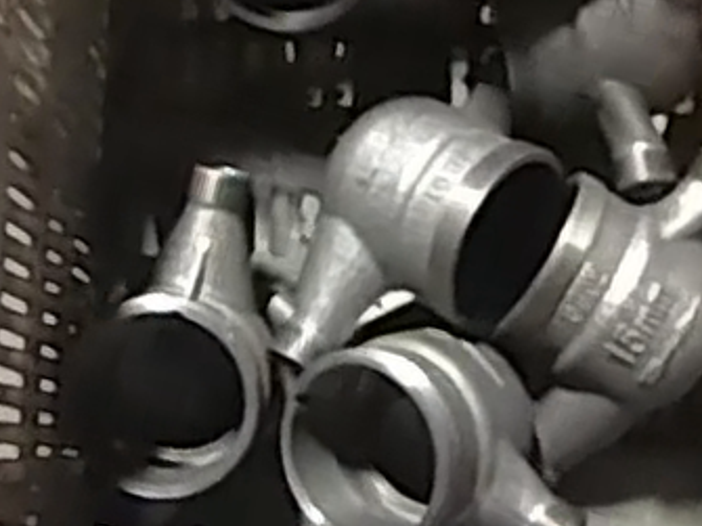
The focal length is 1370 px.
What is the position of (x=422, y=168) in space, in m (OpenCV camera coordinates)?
(0.028, -0.037, 0.548)

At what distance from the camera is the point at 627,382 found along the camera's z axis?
557mm

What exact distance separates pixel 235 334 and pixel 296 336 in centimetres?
3.2

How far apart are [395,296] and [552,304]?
6.5 cm

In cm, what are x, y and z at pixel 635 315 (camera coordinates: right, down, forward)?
(11.2, 2.1, 54.8)

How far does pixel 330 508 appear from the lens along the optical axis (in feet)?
1.785

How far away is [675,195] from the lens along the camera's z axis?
57.5cm

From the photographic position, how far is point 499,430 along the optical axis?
1.792 feet

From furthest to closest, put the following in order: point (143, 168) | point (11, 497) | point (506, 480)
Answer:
point (143, 168), point (506, 480), point (11, 497)

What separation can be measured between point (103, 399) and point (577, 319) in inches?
7.83

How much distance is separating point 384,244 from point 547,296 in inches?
2.69

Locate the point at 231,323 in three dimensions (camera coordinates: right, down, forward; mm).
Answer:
(-48, 24, 551)

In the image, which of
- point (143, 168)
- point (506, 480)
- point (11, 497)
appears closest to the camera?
point (11, 497)

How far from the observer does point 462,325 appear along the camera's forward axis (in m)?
0.555

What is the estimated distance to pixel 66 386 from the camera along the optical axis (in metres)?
0.552

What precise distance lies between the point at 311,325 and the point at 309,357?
0.047 ft

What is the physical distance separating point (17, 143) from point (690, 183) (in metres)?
0.273

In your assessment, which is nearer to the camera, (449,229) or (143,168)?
(449,229)

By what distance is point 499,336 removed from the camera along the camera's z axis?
56.7 cm

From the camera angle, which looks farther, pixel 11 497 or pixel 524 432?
pixel 524 432

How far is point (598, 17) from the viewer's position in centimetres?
56.3

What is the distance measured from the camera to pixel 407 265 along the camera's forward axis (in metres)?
0.549

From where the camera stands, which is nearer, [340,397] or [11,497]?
[11,497]
